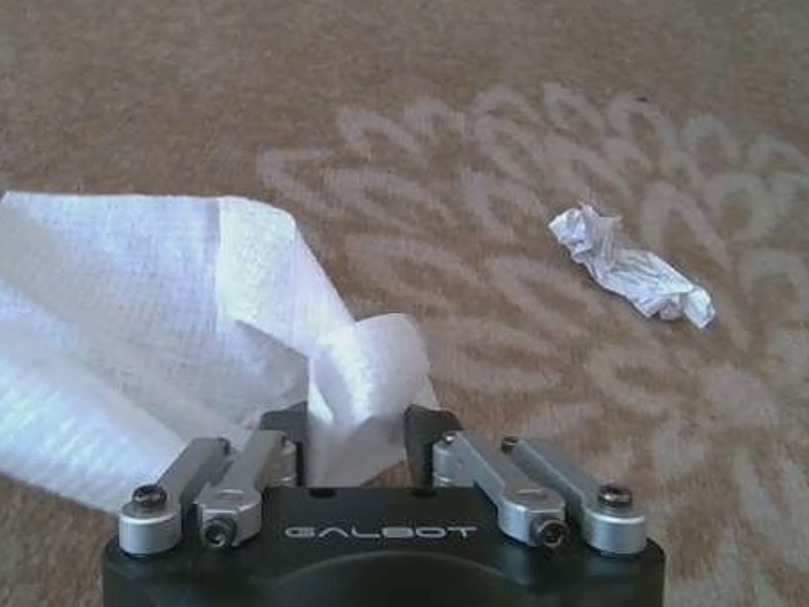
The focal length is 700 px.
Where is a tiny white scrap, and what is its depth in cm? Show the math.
Pixel: (630, 267)
Opposite edges: (562, 213), (702, 329)
Apparent size = sqrt((702 - 562)^2 + (329 - 213)^2) = 182 px
Physical size ≈ 7.7 cm
Depth = focal length * physical size / apparent size = 700 * 7.7 / 182 = 29.6 cm
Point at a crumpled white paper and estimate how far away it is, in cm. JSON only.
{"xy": [144, 333], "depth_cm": 23.4}
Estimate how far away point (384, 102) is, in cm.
37.8
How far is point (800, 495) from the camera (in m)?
0.242
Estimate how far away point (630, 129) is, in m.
0.396
